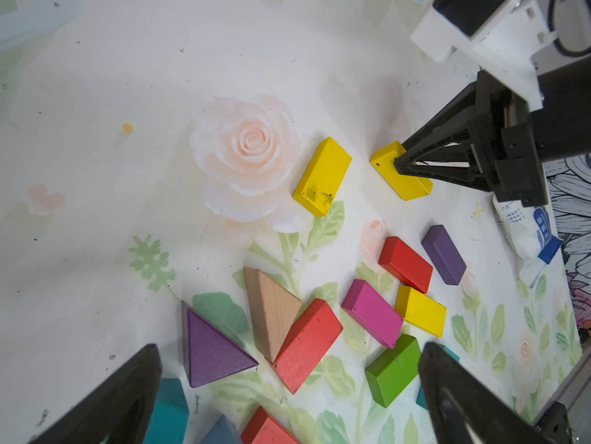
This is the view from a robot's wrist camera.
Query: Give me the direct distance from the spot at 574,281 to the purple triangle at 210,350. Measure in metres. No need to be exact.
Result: 0.73m
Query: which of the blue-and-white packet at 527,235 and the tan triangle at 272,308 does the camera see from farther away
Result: the blue-and-white packet
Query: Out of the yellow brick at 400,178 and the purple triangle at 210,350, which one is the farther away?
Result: the yellow brick
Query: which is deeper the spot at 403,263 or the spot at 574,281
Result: the spot at 574,281
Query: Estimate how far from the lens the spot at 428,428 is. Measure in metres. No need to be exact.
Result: 0.28m
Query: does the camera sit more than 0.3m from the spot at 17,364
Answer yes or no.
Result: no
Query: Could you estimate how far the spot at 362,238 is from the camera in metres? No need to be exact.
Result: 0.26m
